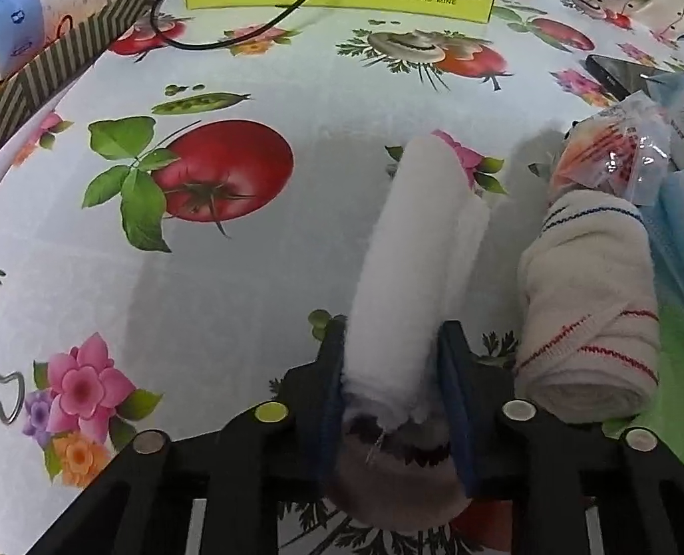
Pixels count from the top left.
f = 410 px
Q: Checking: how far is the rolled white fluffy towel seen at [415, 249] from my camera right now (centimetres)?
A: 11.7 centimeters.
Q: Out of the fruit-print tabletop seen at [191, 303] and point [414, 276], which one is the farther away?
A: The fruit-print tabletop seen at [191, 303] is the more distant one.
Q: How distant is the rolled white fluffy towel seen at [415, 249] from the fruit-print tabletop seen at [191, 303] (centimetres)?
A: They're about 8.1 centimeters apart.
